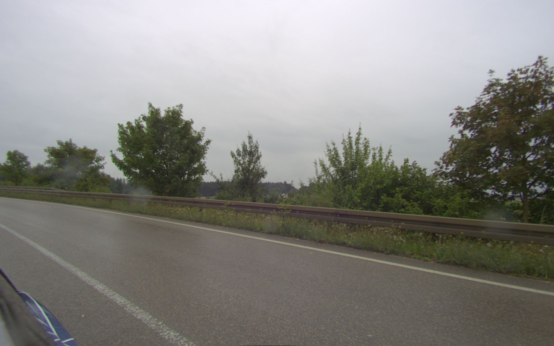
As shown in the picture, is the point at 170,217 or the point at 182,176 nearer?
the point at 170,217

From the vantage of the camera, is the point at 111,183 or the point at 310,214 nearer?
the point at 310,214

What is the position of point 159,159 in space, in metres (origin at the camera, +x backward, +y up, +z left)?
(-17.11, 0.76, 6.76)

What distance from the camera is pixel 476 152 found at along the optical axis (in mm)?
7656

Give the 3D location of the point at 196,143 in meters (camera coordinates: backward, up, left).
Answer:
(-18.04, 1.73, 4.81)

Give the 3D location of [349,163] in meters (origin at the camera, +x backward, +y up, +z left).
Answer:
(-11.66, 0.32, -3.12)

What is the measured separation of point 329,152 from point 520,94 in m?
6.11

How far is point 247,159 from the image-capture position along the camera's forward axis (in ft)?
53.7

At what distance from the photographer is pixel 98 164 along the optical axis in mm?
29718

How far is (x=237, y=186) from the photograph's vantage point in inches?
790

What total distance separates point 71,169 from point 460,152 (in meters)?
30.0

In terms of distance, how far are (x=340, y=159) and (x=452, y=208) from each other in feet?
17.0

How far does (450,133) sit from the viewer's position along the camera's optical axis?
9.49m

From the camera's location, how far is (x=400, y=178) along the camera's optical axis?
8967 mm

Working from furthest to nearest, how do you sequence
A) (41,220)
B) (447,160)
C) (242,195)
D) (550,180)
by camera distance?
(242,195), (41,220), (447,160), (550,180)

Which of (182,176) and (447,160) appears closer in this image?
(447,160)

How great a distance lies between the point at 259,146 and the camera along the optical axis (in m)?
16.6

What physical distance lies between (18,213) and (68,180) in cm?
1757

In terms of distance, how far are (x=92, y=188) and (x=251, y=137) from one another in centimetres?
1891

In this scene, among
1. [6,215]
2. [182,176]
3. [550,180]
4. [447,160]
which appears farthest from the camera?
[182,176]

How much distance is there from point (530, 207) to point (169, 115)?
17.5m

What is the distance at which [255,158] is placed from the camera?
1703 cm

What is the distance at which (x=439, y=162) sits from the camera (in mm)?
8729
